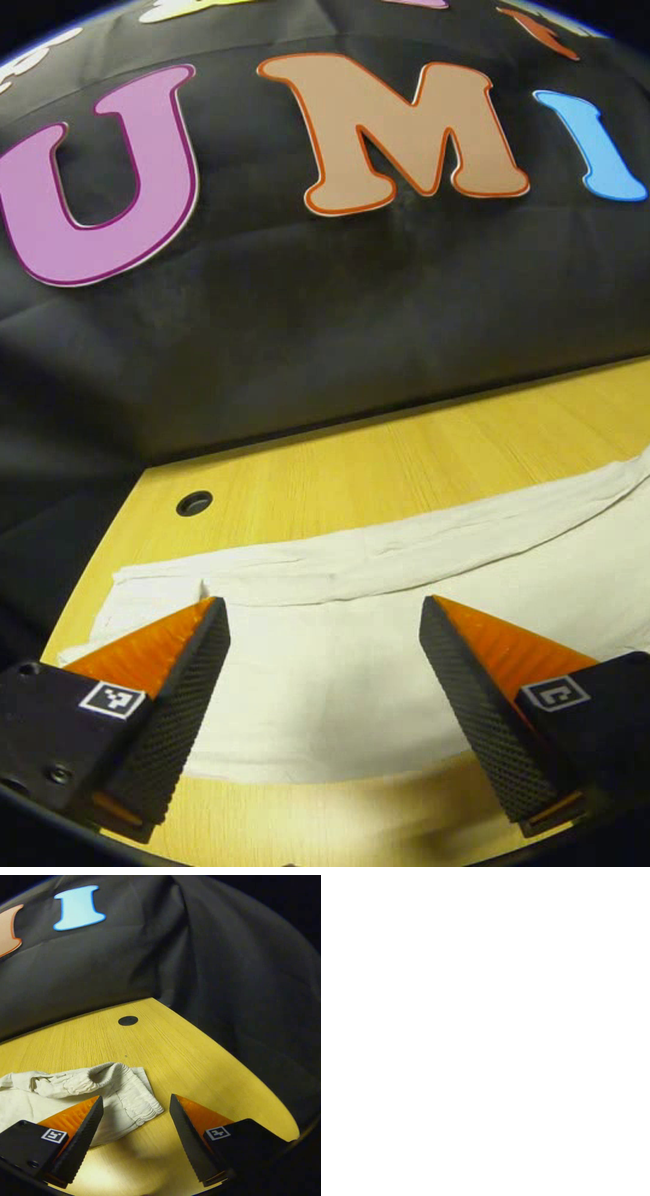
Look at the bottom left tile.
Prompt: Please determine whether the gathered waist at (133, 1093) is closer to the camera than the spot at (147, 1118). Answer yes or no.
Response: No.

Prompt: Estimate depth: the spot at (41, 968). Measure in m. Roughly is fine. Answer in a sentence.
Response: The spot at (41, 968) is at a depth of 0.28m.

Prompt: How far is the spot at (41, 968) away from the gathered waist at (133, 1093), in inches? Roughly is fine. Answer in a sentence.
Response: A string stretched from the spot at (41, 968) to the gathered waist at (133, 1093) would measure 18in.

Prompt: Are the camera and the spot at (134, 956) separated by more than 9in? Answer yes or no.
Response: Yes.

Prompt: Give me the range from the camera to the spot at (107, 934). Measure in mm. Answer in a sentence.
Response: Looking through the camera, the spot at (107, 934) is about 323mm away.

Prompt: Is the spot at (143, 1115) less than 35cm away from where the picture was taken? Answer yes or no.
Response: Yes.

